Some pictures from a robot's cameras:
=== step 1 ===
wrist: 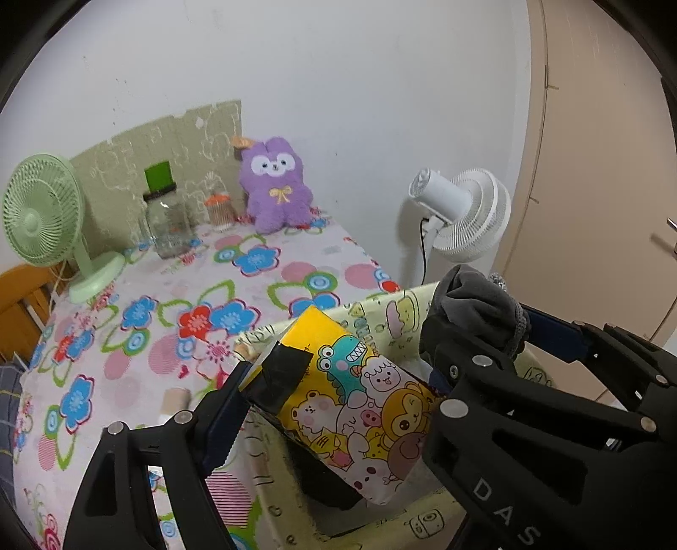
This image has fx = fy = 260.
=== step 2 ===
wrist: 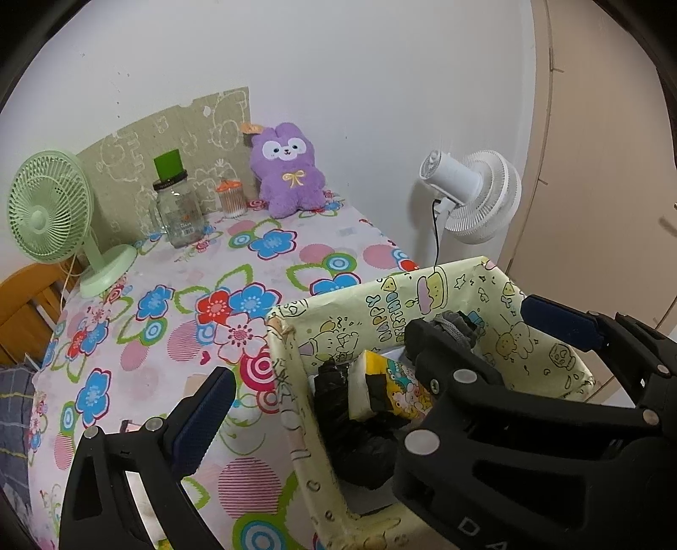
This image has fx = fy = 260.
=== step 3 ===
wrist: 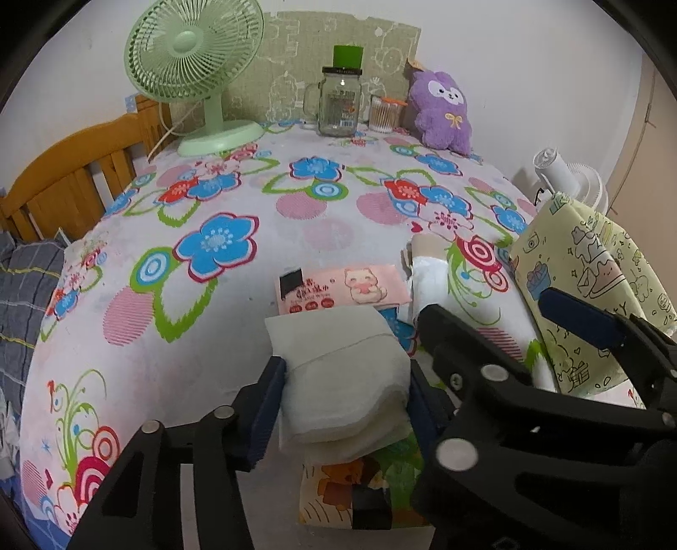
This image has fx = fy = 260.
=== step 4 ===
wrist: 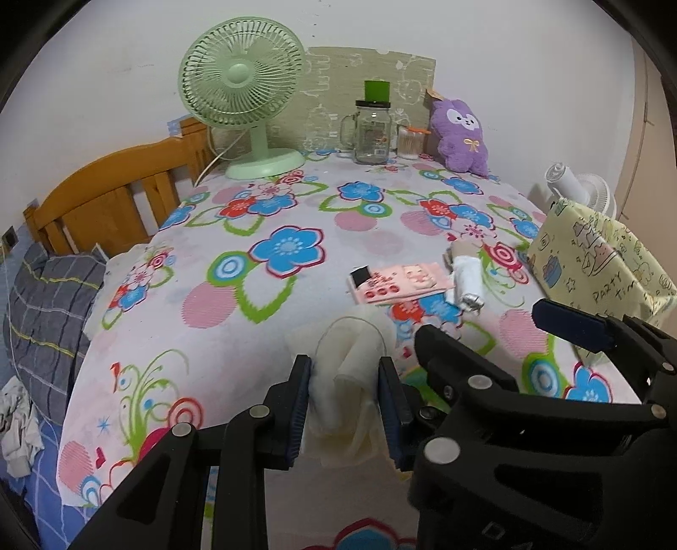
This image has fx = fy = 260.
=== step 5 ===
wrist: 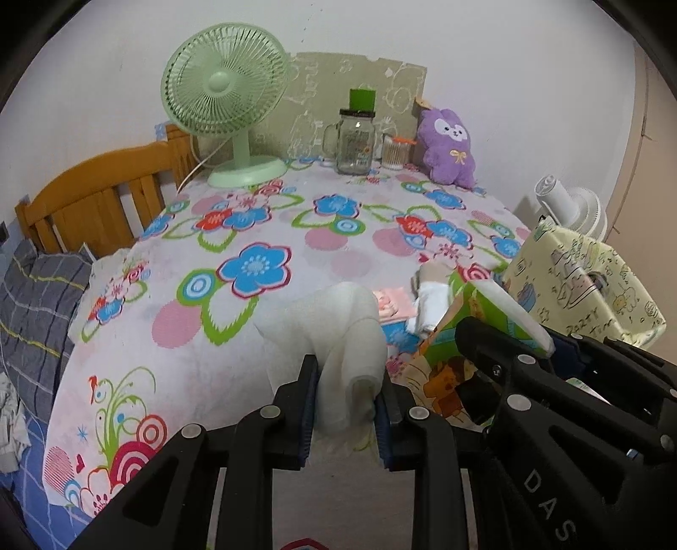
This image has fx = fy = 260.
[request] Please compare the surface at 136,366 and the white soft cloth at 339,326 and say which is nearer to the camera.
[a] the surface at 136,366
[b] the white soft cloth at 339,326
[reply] b
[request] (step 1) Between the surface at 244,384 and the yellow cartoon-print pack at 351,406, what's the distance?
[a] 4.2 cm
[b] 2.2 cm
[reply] a
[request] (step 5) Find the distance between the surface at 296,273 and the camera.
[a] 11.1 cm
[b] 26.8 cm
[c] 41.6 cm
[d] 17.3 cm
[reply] b
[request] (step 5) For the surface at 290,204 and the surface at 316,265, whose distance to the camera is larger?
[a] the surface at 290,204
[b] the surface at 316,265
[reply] a
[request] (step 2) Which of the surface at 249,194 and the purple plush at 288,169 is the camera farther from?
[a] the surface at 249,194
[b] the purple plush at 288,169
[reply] a
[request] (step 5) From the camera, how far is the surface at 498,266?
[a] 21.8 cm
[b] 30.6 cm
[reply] b
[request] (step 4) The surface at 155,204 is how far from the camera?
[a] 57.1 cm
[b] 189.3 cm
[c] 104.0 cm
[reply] a
